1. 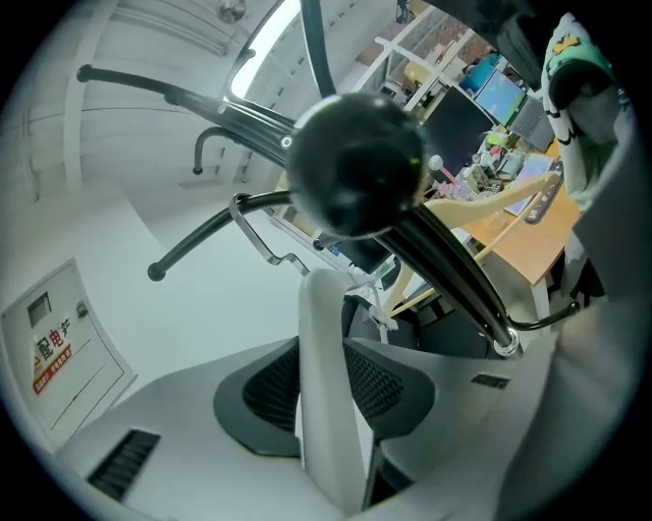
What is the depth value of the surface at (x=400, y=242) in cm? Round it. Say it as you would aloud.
Fourteen centimetres
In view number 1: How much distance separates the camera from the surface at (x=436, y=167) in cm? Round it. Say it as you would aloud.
Sixty-four centimetres
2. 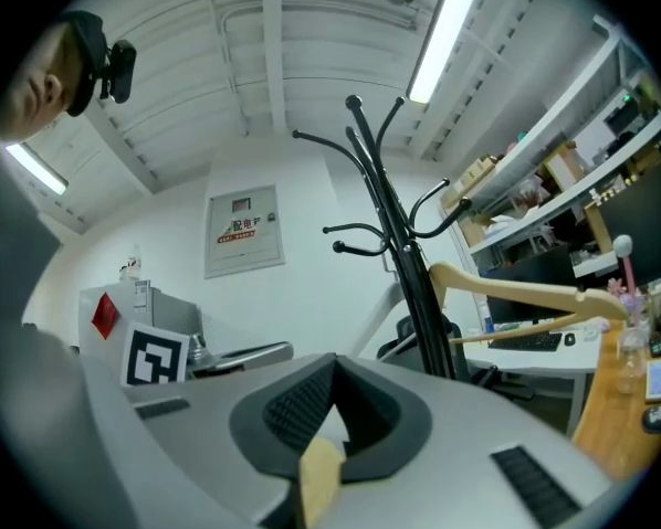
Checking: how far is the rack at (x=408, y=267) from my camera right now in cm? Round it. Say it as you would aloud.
Twenty-eight centimetres
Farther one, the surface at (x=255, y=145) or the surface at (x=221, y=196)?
The surface at (x=255, y=145)
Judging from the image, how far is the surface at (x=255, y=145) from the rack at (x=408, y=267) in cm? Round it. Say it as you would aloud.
One hundred fifty-five centimetres
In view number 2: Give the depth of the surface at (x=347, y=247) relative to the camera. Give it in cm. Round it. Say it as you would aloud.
Twenty-seven centimetres
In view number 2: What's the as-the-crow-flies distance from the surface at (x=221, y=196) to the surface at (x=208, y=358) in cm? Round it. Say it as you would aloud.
One hundred eighteen centimetres
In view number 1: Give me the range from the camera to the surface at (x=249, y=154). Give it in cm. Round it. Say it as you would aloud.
One hundred eighty centimetres
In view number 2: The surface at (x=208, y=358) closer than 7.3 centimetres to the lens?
Nope
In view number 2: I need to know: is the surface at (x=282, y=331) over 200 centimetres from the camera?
Nope
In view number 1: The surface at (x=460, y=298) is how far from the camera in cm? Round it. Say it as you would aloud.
Fourteen centimetres
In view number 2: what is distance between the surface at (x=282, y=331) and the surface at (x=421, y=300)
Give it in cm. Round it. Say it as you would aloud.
Seventy centimetres
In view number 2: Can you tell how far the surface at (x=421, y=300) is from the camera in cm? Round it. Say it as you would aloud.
Twenty-six centimetres
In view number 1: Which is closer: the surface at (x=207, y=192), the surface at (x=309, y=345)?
The surface at (x=309, y=345)
